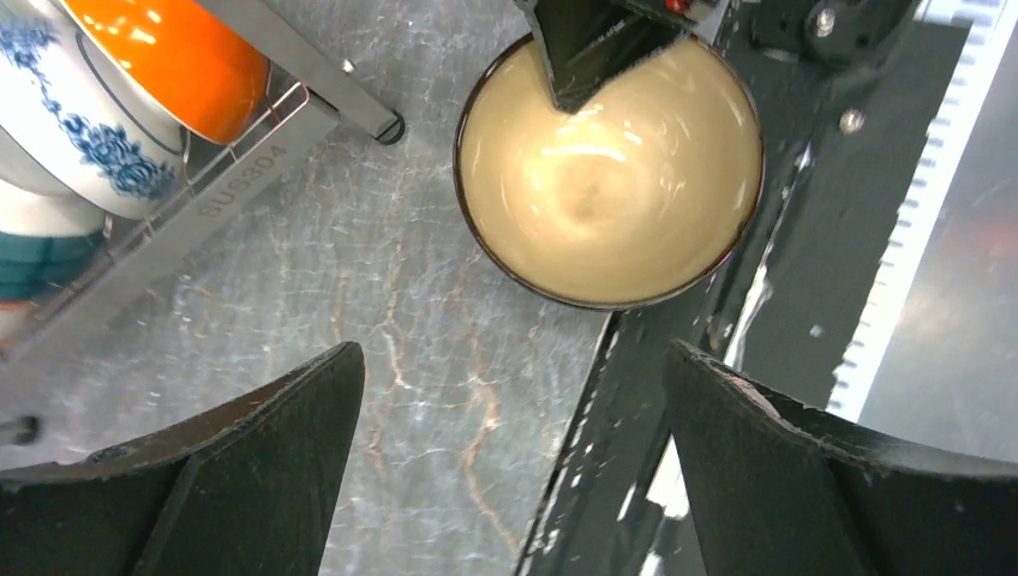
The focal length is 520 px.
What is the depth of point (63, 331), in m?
0.323
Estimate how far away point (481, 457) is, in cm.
30.9
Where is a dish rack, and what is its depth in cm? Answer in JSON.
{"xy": [316, 95], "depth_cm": 28.0}
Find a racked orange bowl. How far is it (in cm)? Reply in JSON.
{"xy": [174, 48], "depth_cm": 24.5}
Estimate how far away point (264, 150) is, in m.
0.283
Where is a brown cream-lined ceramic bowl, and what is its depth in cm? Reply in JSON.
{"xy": [609, 192], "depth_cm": 27.2}
